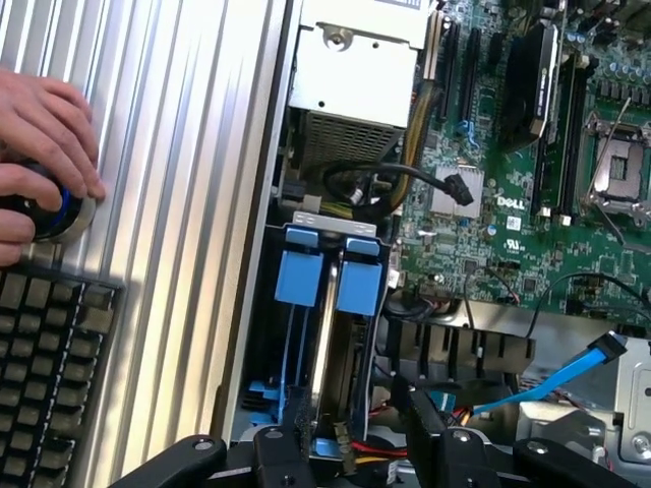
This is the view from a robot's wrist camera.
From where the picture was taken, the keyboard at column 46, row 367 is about 30 cm away.
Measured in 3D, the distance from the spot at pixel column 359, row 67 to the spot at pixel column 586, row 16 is 31 cm.
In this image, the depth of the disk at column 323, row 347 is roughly 21 cm.
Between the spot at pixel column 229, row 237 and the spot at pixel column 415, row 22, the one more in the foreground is the spot at pixel column 415, row 22.
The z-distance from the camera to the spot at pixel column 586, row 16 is 37 cm.
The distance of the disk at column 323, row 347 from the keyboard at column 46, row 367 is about 24 cm.
